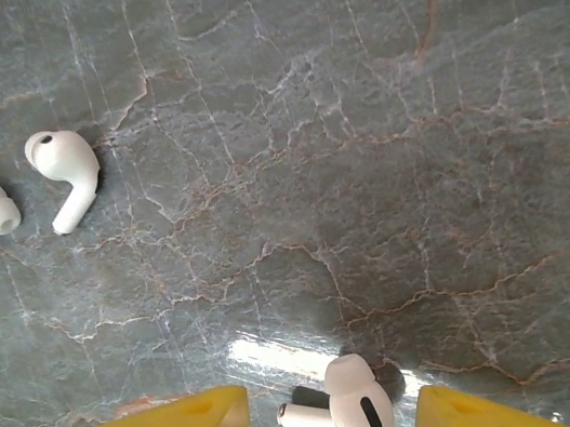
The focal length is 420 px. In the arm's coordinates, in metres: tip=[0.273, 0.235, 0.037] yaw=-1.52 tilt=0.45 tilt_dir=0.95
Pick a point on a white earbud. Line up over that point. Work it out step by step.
White earbud: at (63, 157)
Going straight down, the gripper lands at: (345, 385)
Offset right in the picture ≈ -0.083 m
Offset up in the picture ≈ 0.055 m
Picture right, in the arm's axes = (cos(yaw), sin(yaw)) = (cos(-1.52), sin(-1.52)) = (0.051, -0.999)
Picture up, in the arm's axes = (-sin(yaw), cos(yaw)) = (0.999, 0.051)
Move = offset right · picture right + offset up · picture up = -0.083 · (0.051, -0.999) + 0.055 · (0.999, 0.051) = (0.051, 0.086) m
Goal = tip + move = (0.273, 0.235) + (0.051, 0.086) = (0.324, 0.321) m
Length of the move = √(0.051² + 0.086²) = 0.100 m
Lined up to begin with (within 0.02 m)? 0.100 ≥ 0.02, so no
